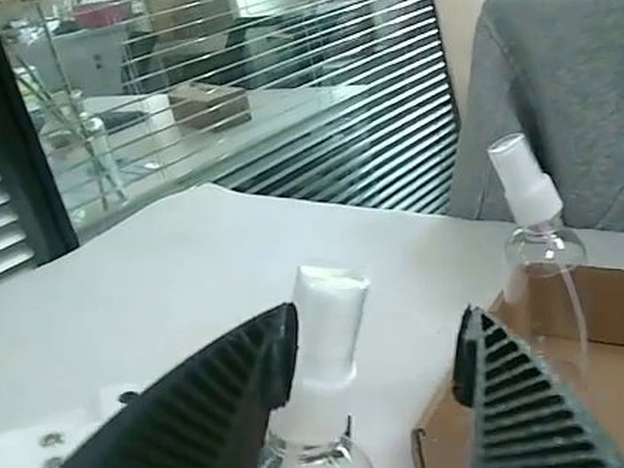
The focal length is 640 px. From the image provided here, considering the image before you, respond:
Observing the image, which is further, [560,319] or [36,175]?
[36,175]

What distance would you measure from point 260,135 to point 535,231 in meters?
0.83

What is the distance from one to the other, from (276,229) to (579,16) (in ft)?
1.25

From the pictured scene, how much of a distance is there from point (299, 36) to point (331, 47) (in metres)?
0.09

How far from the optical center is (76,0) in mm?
867

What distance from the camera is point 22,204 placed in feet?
2.61

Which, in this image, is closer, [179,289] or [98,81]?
[179,289]

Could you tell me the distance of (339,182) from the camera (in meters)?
1.28

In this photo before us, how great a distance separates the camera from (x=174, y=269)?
27.09 inches

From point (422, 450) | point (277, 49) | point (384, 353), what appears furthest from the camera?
point (277, 49)

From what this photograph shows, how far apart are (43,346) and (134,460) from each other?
559 millimetres

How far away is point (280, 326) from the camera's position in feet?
0.41

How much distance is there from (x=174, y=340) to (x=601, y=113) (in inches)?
15.74

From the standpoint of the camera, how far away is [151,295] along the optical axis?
642mm

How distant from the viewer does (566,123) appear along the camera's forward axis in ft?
1.73

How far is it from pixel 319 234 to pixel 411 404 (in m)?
0.30

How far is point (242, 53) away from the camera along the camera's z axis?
1.08 meters

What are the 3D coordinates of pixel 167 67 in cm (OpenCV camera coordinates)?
(-21.9, -25.2, 97.7)

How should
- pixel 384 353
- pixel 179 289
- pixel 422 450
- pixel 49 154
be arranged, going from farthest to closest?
pixel 49 154, pixel 179 289, pixel 384 353, pixel 422 450

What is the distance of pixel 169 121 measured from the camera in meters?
0.98

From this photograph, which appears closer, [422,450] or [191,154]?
[422,450]

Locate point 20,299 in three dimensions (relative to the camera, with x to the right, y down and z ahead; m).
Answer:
(-0.314, 0.070, 0.711)

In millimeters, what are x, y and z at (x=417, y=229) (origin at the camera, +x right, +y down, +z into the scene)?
(106, -4, 639)
